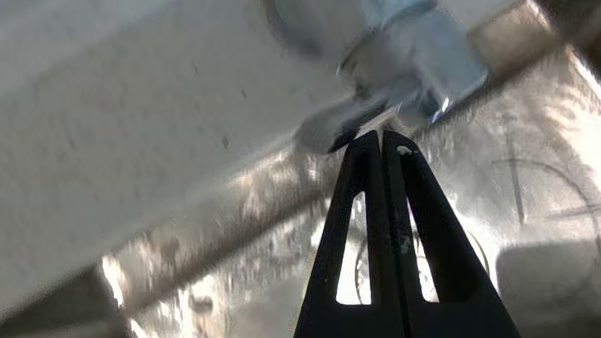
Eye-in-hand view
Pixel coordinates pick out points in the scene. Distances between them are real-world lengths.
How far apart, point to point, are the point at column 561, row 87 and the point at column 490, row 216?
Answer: ~13.5 cm
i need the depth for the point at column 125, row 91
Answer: 25.6 cm from the camera.
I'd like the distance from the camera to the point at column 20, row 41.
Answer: I'd say 26.0 cm.
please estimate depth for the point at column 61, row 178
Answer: It's roughly 24.9 cm from the lens.
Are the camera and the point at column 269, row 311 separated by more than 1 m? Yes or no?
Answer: No
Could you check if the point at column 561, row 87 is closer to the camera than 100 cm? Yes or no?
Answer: Yes
